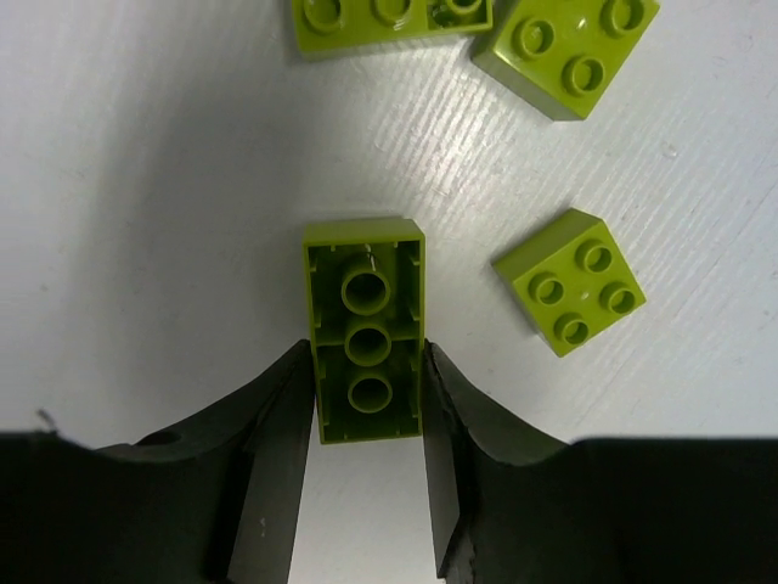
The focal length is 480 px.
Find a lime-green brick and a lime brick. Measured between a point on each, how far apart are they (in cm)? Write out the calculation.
Lime-green brick: pixel (568, 274), depth ≈ 13.9 cm
Lime brick: pixel (362, 264), depth ≈ 12.6 cm
Difference in the image plane ≈ 5.9 cm
Depth difference = 13.9 − 12.6 = 1.3 cm
Straight-line distance = √(difference in the image plane² + depth difference²) = √(5.9² + 1.3²) = 6.0 cm
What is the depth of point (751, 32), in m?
0.138
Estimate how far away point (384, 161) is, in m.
0.141
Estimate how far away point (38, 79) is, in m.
0.126
